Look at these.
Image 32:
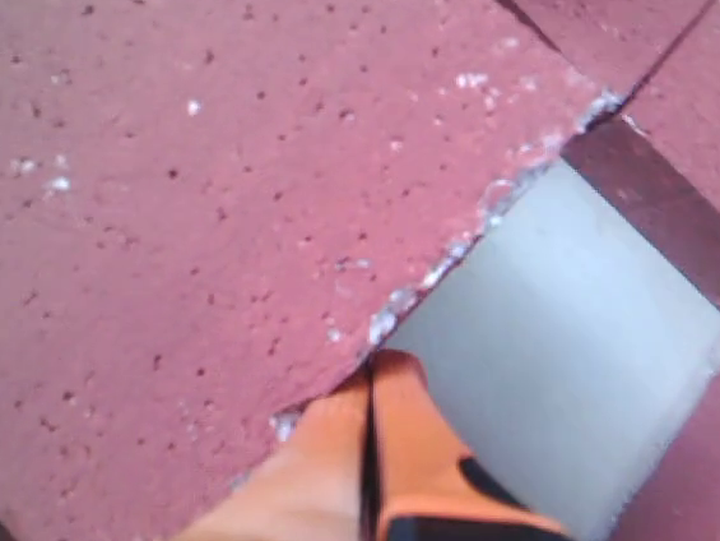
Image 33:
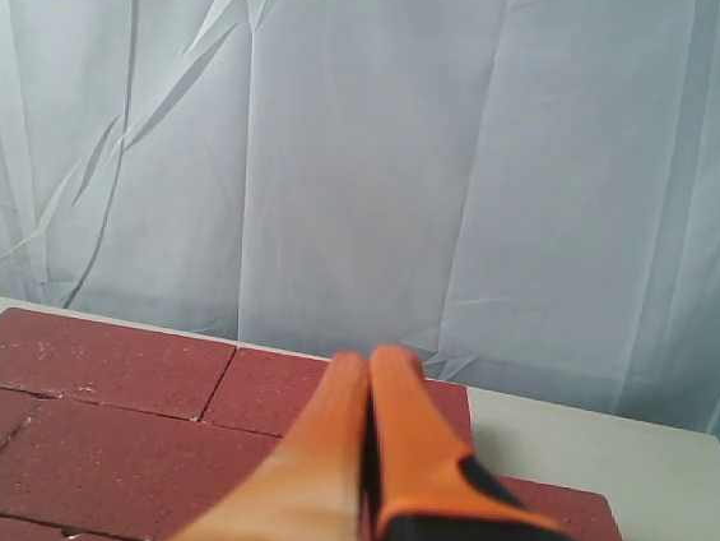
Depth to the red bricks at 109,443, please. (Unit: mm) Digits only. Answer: 510
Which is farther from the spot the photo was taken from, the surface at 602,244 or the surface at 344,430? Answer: surface at 602,244
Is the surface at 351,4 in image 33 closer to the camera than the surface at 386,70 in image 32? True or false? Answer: false
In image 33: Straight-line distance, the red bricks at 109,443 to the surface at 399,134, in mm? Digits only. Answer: 392
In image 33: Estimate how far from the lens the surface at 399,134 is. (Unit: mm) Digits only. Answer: 654
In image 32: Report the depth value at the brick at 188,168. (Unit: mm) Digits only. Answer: 105
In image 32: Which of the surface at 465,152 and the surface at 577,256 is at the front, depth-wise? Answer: surface at 465,152
